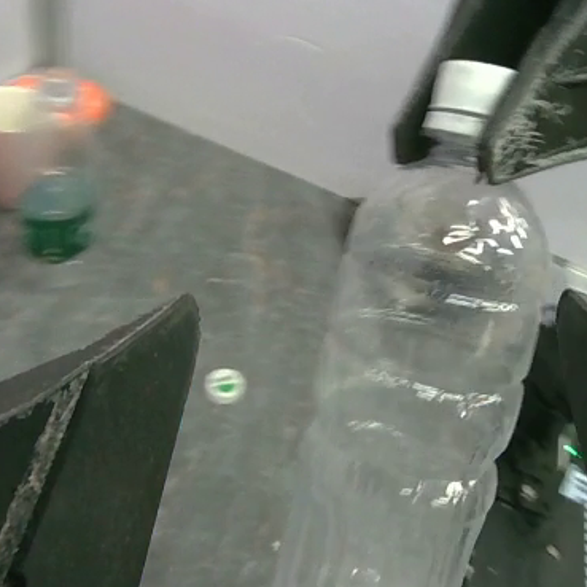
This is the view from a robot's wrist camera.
Tell me how wide the white cap located at (471, 86) is. Roughly is fine.
0.02 meters
Work out how far the white cap located at (471, 86) is from the camera's viewpoint.
[A] 0.18 meters
[B] 0.95 meters
[C] 0.31 meters
[D] 0.54 meters
[A]
